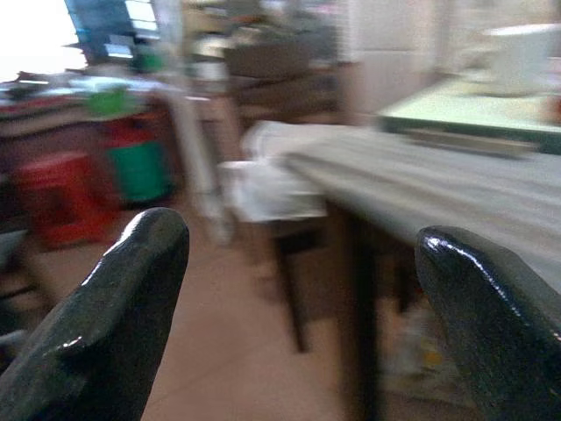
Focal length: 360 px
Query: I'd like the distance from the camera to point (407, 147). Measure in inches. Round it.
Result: approximately 18 in
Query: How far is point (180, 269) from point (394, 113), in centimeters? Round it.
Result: approximately 49 cm
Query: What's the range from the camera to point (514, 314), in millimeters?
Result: approximately 64 mm
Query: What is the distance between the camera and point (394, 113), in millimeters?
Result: approximately 517 mm
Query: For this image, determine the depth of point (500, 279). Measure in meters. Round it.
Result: approximately 0.07 m
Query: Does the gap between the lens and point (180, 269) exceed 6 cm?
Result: yes
